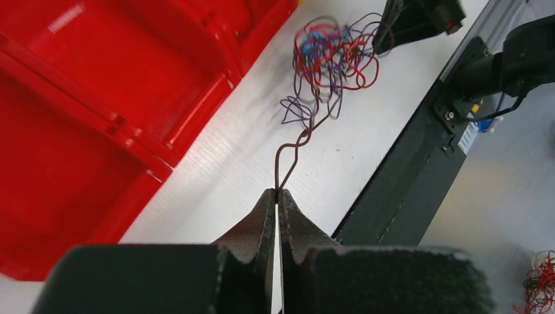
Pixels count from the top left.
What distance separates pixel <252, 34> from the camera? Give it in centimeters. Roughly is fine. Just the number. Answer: 31
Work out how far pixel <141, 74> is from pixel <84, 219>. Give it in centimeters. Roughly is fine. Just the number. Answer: 16
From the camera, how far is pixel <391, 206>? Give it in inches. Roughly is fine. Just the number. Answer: 17
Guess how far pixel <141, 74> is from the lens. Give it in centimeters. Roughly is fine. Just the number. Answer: 30
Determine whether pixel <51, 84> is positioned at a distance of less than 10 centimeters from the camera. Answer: no
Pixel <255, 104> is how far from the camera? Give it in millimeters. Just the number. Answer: 351
